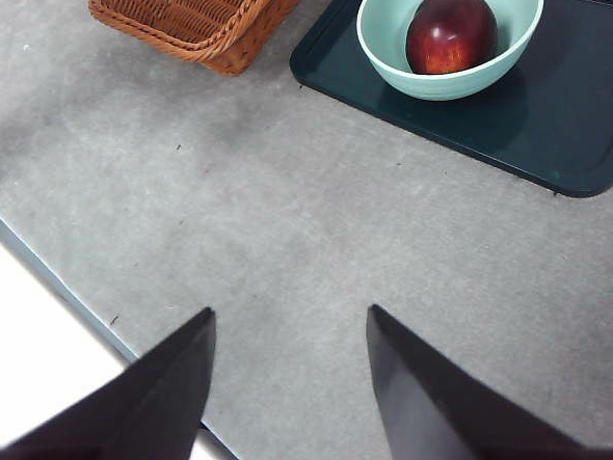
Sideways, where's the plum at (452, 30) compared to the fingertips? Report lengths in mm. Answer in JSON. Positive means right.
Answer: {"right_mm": 109}
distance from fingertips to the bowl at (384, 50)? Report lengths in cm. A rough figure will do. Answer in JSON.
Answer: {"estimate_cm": 29}
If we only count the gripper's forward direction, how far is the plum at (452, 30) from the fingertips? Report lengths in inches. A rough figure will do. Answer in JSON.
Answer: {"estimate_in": 9}
